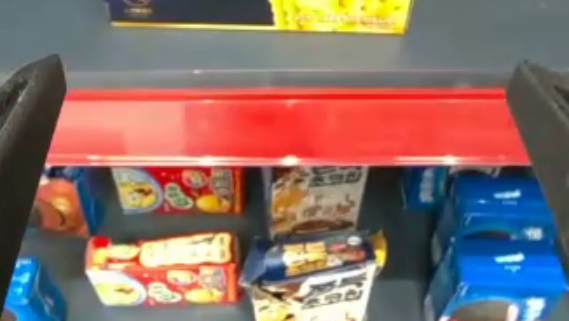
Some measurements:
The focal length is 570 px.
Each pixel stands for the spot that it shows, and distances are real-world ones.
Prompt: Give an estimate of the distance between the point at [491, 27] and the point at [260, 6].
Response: 13.2 cm

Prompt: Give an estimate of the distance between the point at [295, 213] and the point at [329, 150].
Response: 32.5 cm

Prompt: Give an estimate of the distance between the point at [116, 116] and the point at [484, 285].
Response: 40.3 cm

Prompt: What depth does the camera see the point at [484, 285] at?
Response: 55.8 cm

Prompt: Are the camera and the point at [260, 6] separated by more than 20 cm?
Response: Yes

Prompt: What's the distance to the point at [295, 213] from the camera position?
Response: 63.0 cm

